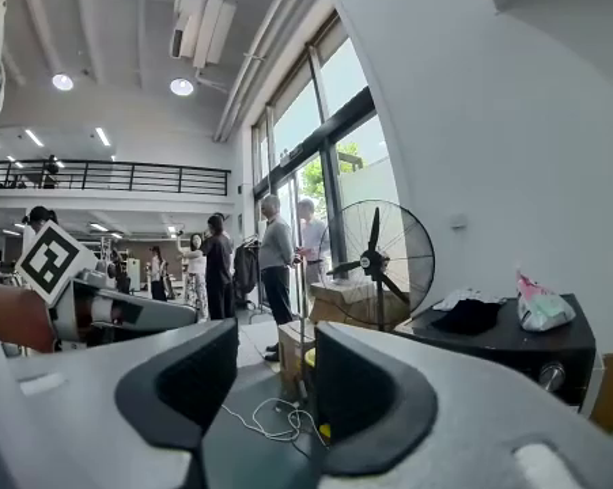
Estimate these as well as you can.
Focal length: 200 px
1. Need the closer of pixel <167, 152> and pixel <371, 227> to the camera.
pixel <371, 227>
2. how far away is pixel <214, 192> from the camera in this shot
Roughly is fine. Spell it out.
four hundred eighty-two centimetres
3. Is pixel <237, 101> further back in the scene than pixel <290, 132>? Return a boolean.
true
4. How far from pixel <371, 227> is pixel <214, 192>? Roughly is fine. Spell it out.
four hundred sixty-seven centimetres
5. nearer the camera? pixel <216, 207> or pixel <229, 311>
pixel <229, 311>
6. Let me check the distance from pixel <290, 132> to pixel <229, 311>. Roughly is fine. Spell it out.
two hundred ninety-two centimetres
